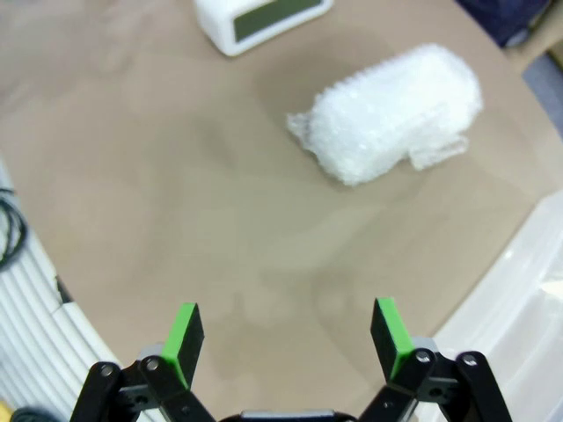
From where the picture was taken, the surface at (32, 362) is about 36.6 centimeters away.
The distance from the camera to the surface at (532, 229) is 27.4 centimeters.
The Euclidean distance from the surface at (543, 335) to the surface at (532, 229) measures 15.0 centimeters.
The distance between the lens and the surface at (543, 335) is 28.9 centimeters.
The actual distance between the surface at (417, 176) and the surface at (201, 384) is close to 28.6 centimeters.
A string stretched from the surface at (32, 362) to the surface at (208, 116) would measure 47.6 centimeters.
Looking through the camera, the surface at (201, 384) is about 26.2 centimeters away.
